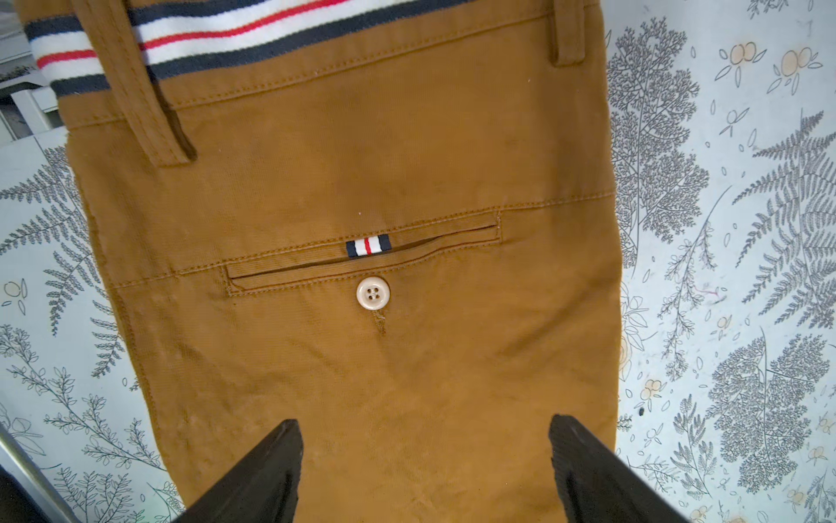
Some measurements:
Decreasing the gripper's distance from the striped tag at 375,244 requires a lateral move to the left.
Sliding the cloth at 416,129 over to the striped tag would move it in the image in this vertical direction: down.
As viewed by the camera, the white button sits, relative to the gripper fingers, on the left.
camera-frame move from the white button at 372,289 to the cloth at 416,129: 2 cm to the right, 7 cm up and 2 cm back
